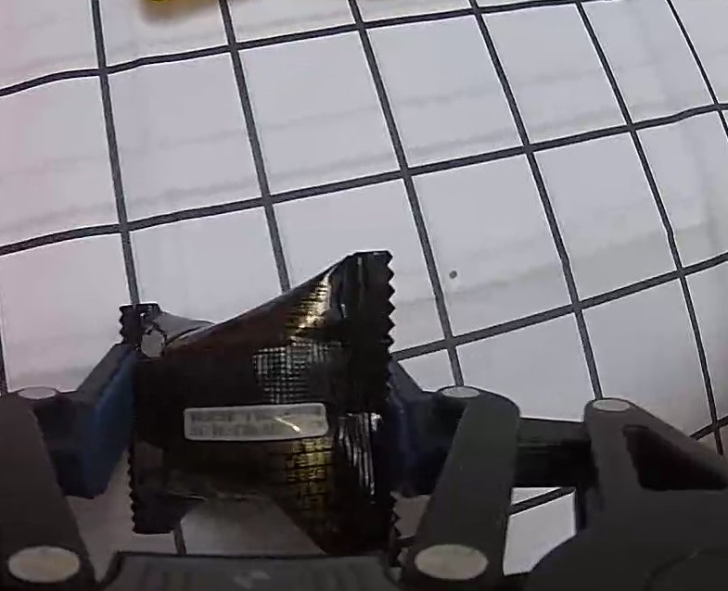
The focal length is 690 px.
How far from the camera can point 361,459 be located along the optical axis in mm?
128

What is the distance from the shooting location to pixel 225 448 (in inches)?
5.10

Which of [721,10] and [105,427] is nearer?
[105,427]

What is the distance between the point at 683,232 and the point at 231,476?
0.150 m

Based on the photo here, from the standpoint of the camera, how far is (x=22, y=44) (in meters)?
0.175

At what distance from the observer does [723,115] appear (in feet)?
0.690

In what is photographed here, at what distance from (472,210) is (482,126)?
0.026 m

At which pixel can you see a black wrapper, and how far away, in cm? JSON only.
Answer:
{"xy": [266, 412], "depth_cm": 13.0}

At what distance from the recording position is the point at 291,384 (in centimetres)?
13.0

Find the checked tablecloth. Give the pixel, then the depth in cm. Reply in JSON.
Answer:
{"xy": [535, 181], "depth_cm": 19.2}

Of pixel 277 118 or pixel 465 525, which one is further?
pixel 277 118

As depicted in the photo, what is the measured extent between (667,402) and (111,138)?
6.79 inches

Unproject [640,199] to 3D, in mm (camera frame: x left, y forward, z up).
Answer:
(-84, 197, 26)

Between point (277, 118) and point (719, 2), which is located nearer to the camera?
point (277, 118)

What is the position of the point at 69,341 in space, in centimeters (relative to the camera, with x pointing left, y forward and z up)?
(7.3, 16.3, -1.3)

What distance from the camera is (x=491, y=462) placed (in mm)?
89

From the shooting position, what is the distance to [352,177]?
184mm

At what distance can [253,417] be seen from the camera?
130 millimetres

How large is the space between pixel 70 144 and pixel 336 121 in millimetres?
73
